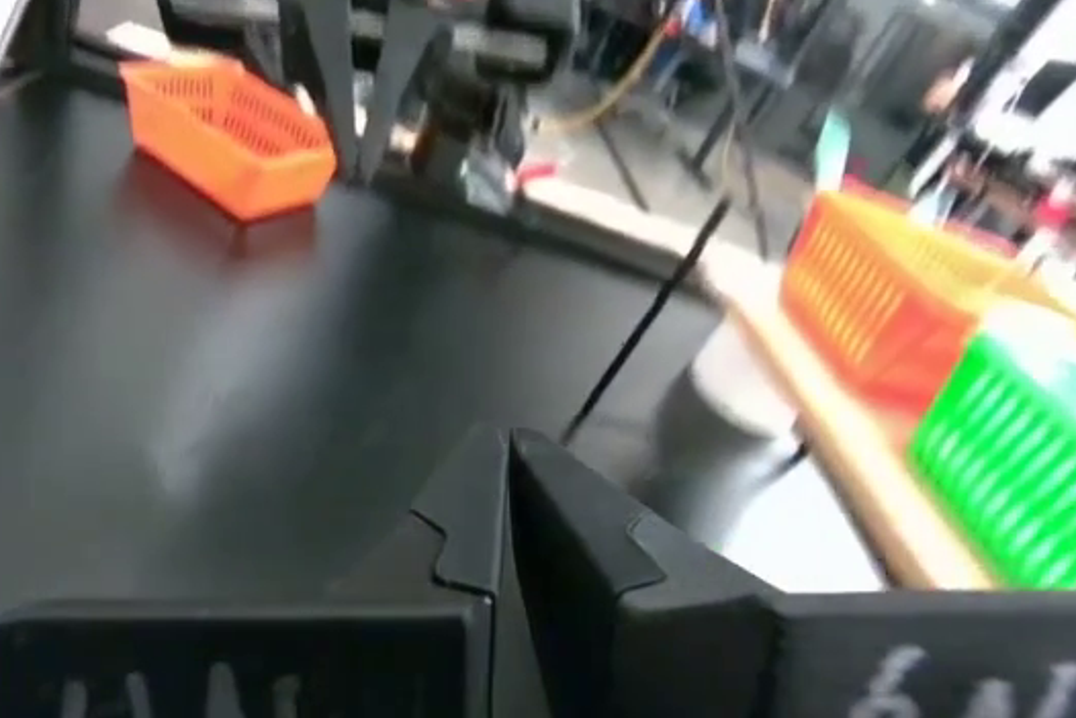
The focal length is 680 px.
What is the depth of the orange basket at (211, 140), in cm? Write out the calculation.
Physical size ≈ 16.0 cm
Edge pixels: (133, 64), (317, 196)
Size in pixels = √((317 - 133)² + (196 - 64)²) = 226 px
Depth = focal length · physical size / size in pixels = 680 · 16.0 / 226 = 48.1 cm
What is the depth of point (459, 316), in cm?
49.7
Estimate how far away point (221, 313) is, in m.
0.40
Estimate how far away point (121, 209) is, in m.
0.44
